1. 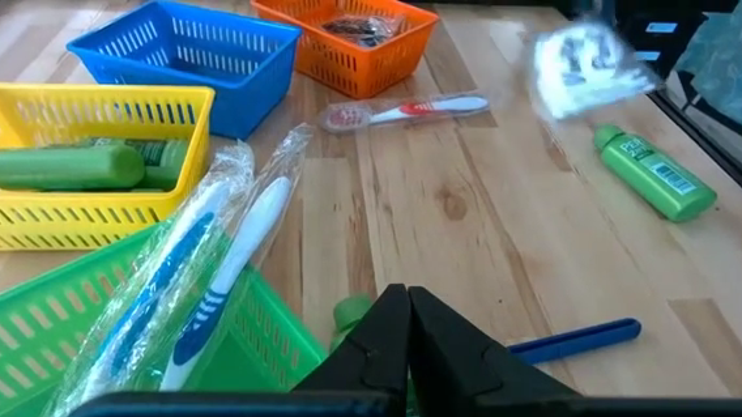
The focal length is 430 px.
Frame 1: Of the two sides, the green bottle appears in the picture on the right.
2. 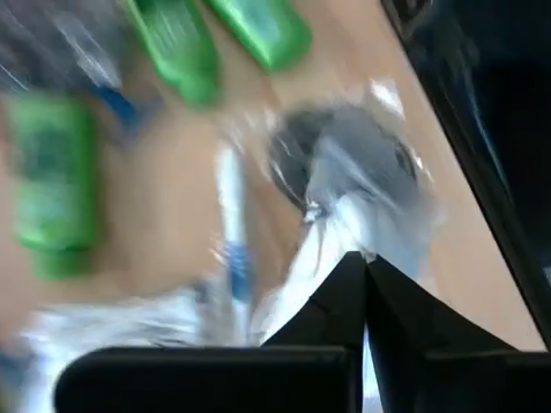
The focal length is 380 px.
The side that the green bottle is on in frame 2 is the left.
